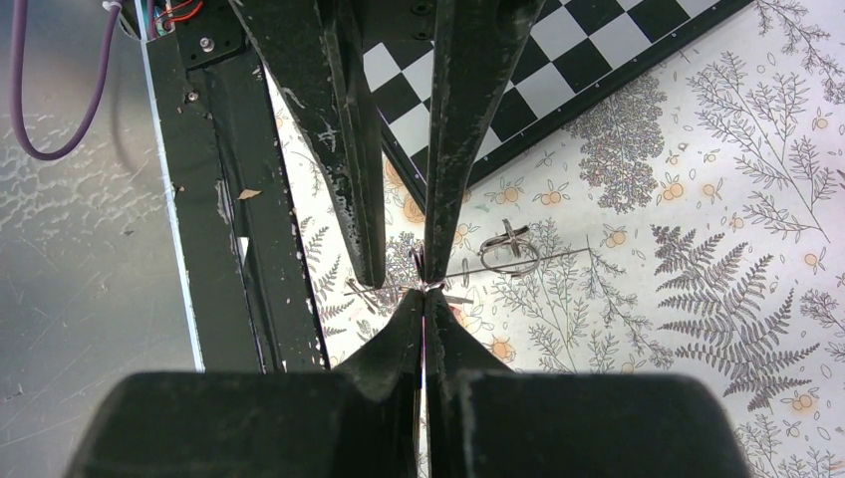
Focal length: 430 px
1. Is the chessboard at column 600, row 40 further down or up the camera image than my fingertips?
up
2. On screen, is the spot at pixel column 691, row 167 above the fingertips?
yes
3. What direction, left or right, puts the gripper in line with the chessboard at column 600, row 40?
right
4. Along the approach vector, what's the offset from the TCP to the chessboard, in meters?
~0.272 meters
